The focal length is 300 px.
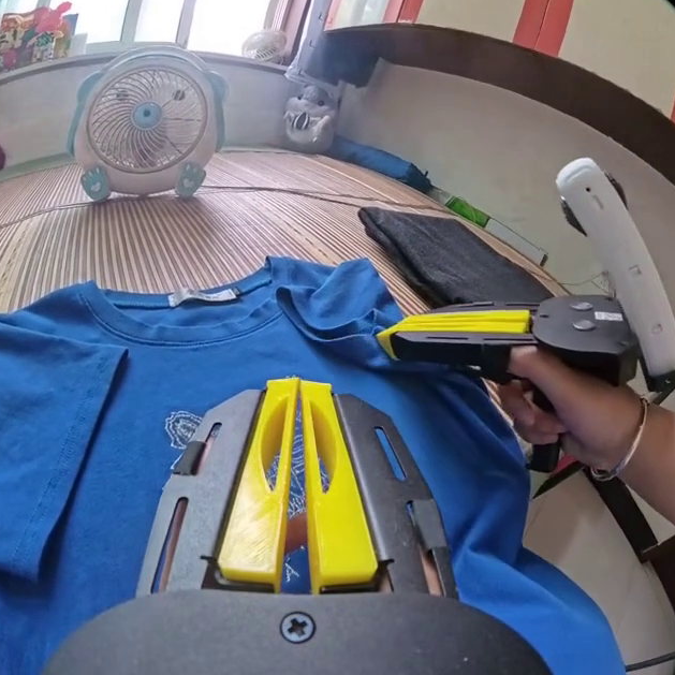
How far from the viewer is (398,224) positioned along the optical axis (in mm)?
508

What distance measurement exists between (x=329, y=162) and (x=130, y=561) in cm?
152.7

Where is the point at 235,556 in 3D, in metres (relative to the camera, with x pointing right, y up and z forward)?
(-0.023, -0.049, 0.054)

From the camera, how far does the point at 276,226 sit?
1.644 feet

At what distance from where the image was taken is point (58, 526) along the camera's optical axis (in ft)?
0.346

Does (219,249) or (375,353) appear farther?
(219,249)

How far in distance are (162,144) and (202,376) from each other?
52.9cm

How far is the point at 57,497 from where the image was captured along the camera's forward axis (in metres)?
0.117

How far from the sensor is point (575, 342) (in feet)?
0.470

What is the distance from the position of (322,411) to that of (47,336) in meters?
0.265

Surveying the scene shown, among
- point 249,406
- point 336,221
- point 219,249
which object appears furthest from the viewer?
point 336,221

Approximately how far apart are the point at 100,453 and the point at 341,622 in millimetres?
199

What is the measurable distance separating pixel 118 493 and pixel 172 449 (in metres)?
0.048

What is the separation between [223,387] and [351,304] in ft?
0.564

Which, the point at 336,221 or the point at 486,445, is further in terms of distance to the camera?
the point at 336,221

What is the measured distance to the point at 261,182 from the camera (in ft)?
2.425

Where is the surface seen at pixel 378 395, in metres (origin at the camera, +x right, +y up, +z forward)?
(0.037, -0.051, 0.266)

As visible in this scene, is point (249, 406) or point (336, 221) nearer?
point (249, 406)

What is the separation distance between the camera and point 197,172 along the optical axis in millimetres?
521

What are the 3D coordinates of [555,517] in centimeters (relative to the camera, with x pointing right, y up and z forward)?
(86.5, -62.9, 84.8)

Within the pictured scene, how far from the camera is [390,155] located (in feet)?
4.622

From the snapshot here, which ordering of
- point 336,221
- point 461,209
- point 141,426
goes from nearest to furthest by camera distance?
1. point 141,426
2. point 336,221
3. point 461,209

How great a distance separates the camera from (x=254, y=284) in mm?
344
